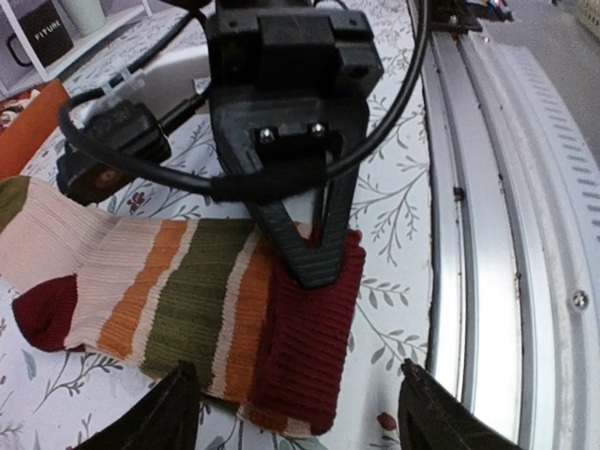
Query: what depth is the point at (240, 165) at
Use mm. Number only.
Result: 118
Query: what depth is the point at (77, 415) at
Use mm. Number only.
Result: 117
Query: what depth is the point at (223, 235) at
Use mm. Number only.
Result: 155
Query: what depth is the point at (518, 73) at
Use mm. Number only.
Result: 221
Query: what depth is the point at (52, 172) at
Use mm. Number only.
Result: 249
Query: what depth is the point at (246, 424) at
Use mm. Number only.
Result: 112
